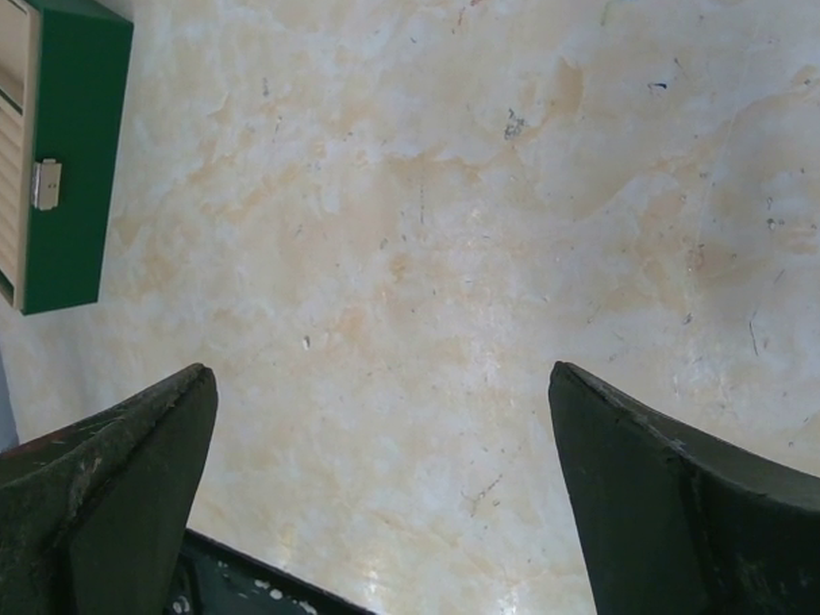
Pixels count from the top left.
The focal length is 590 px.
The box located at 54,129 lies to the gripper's left.
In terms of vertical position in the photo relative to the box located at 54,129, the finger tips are further down.
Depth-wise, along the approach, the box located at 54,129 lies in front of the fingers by 25.5 centimeters.
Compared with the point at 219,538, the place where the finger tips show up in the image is higher.
